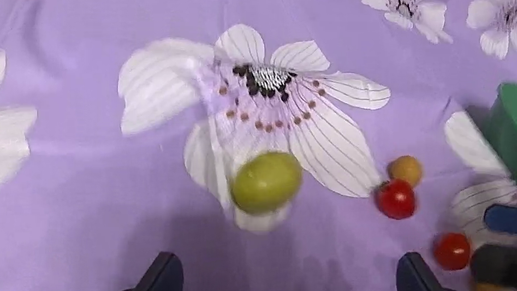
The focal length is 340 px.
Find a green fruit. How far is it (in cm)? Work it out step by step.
Location: (267, 180)
Opposite edges: (235, 203), (297, 162)
Size in the image = √((297 - 235)² + (203 - 162)²) = 74 px
Actual size ≈ 4.5 cm
Depth = focal length · actual size / size in the image = 340 · 4.5 / 74 = 20.7 cm
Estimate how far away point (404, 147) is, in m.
0.30
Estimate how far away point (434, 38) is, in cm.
57.7
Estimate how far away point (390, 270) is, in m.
0.21
